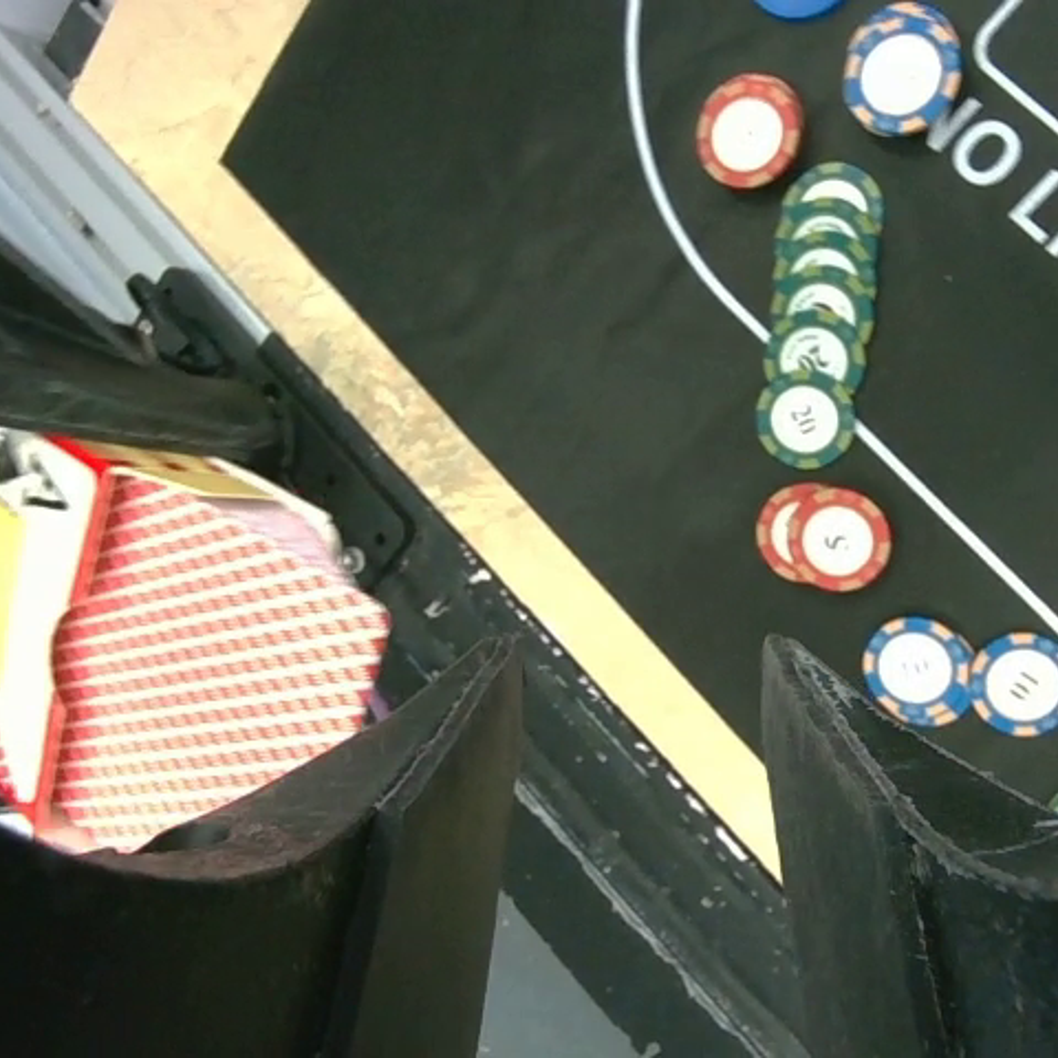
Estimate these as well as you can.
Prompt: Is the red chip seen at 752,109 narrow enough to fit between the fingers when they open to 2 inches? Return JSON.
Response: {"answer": true}

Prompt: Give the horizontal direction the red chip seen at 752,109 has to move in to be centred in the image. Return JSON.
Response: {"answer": "left"}

